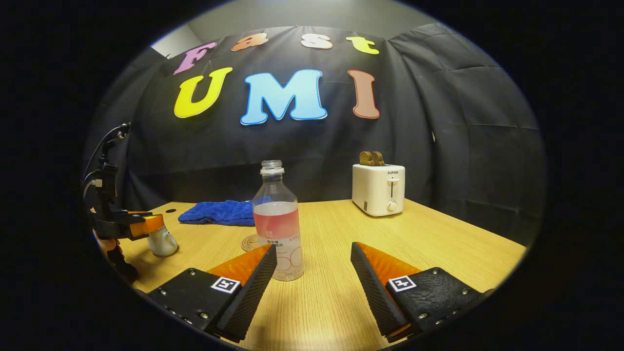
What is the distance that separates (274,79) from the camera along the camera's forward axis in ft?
1.842

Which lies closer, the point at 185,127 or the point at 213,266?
the point at 213,266

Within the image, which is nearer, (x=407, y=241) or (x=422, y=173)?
(x=407, y=241)

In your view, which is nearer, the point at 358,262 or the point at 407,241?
the point at 358,262

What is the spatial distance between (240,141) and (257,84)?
0.318 m

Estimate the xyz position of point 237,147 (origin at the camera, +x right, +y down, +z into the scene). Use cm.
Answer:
(-31.3, -15.0, 58.7)

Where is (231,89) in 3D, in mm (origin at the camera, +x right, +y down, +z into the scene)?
(-384, -481, 547)

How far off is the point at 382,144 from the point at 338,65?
511mm

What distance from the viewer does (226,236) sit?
0.322 meters

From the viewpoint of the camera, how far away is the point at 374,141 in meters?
0.631

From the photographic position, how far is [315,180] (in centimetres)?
63.3

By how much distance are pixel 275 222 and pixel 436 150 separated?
720 mm

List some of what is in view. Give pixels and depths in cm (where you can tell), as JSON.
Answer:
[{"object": "white toaster", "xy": [379, 189], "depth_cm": 38.9}, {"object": "clear uncapped water bottle", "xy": [278, 224]}, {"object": "teapot", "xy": [163, 243]}, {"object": "wooden table", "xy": [439, 239]}]

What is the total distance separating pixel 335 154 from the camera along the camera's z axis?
62.5cm

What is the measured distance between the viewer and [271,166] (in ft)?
0.601

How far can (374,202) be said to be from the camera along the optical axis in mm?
404

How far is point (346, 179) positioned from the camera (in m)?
0.644

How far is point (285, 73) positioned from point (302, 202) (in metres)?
0.684
